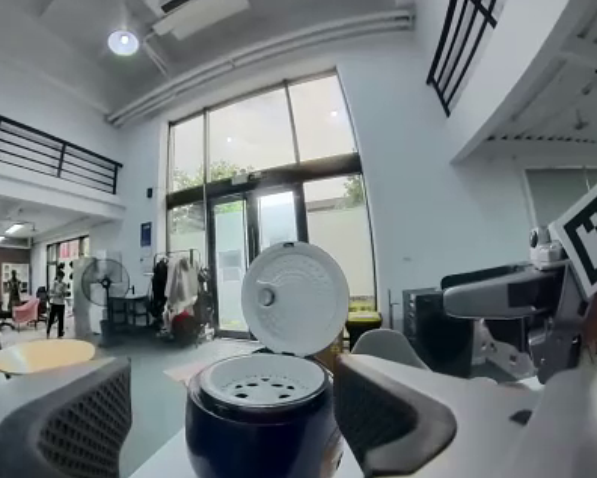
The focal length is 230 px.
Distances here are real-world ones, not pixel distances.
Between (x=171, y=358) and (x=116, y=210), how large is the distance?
154.68 inches

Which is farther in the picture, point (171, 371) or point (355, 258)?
point (355, 258)

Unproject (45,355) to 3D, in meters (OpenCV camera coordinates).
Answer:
(-1.443, 0.707, 0.737)

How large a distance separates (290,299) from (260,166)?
13.632ft

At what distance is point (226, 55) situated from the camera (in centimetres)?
376.4

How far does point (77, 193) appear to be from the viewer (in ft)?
11.224

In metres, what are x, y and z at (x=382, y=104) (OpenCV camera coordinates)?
(1.518, -2.277, 3.726)

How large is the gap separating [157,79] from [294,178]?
14.541 feet

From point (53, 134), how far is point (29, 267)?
5.422 meters

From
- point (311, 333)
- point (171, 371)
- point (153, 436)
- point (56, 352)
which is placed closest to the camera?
point (311, 333)

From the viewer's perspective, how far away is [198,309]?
11.999 ft

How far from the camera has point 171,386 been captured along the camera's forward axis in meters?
2.165

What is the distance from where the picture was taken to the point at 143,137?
4727 millimetres

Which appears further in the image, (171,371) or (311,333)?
(171,371)

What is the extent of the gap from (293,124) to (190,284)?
145.01 inches

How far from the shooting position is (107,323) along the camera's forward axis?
12.611 feet

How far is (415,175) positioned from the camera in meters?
3.497

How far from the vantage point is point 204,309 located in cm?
369.4

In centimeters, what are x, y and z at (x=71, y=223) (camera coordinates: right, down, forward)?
(-670.5, -54.6, 476.8)

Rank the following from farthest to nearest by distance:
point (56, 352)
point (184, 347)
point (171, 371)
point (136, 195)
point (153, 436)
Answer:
point (136, 195) → point (184, 347) → point (171, 371) → point (153, 436) → point (56, 352)

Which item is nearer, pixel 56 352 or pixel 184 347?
pixel 56 352

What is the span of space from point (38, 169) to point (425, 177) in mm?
7219

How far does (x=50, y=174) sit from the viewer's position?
9.736 ft
